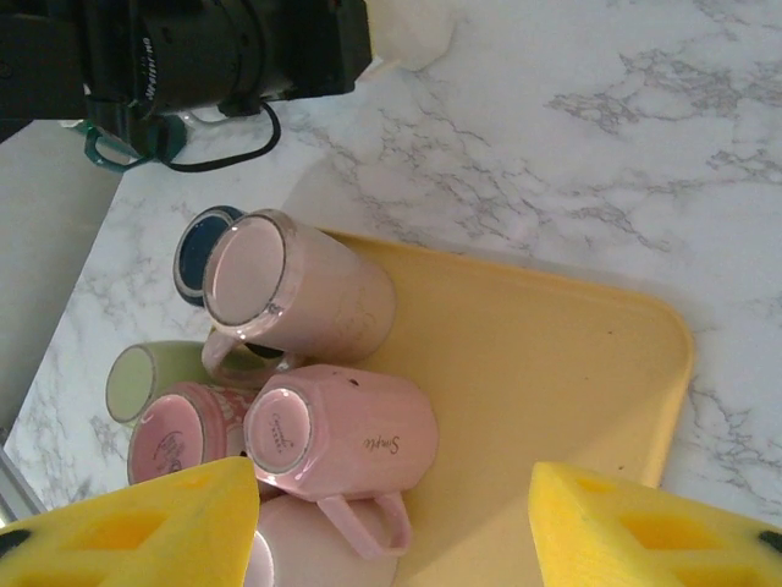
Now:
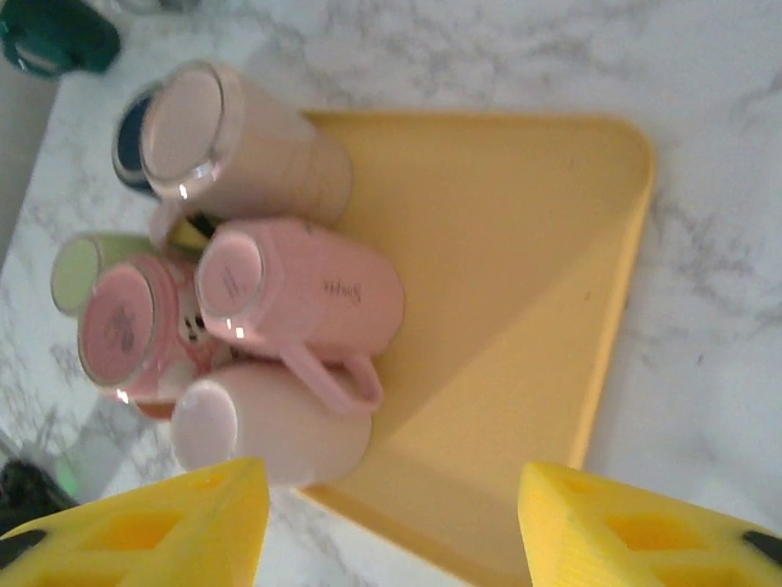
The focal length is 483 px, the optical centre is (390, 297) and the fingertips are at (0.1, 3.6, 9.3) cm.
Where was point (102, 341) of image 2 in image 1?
[150, 463]
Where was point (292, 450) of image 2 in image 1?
out of view
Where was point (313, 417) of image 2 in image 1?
[343, 559]
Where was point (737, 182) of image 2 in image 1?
[776, 378]
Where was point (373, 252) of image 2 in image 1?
[411, 390]
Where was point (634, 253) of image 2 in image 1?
[671, 431]
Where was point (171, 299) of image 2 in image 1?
[220, 435]
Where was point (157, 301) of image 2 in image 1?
[207, 439]
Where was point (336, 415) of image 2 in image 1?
[365, 559]
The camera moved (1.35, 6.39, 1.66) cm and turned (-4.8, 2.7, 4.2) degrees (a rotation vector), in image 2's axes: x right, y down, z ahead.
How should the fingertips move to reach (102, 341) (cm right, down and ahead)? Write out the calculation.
Same point in image 1: (150, 463)
Lens distortion: small
Corrected for the turn = (150, 463) rotated by (4.8, -2.7, -4.2) degrees = (139, 440)
Shift in y = 440 - 341 = 99 px
Pixels from centre = 440 - 297 = 143 px
Depth = (focal length * move down - pixels from centre * move ahead) / shift = (483 * 6.39 - 143 * 1.66) / 99 = (3086.37 - 237.38) / 99 = 2848.99 / 99 = 28.8 cm
Right of the camera ≈ -17.4 cm
Down from the camera ≈ 2.7 cm
From the fingertips = (right, down, depth) - fingertips = (-17.4, 2.7, 28.8) - (0.1, 3.6, 9.3) = (-17.5, -0.9, 19.5) cm
Is that point where the fingertips would close? no
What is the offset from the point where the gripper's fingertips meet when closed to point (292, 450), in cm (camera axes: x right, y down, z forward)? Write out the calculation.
Same point in image 1: out of view, so can't triangulate
Estimated depth ≈ 26.1 cm
Right of the camera = (x - centre x) * depth / focal length = (292 - 390) * 26.1 / 483 = -5.3 cm
Down from the camera = (y - centre y) * depth / focal length = (450 - 297) * 26.1 / 483 = 8.3 cm
From the fingertips = (right, down, depth) - fingertips = (-5.3, 8.3, 26.1) - (0.1, 3.6, 9.3) = (-5.4, 4.7, 16.8) cm
Is that point where the fingertips would close? no
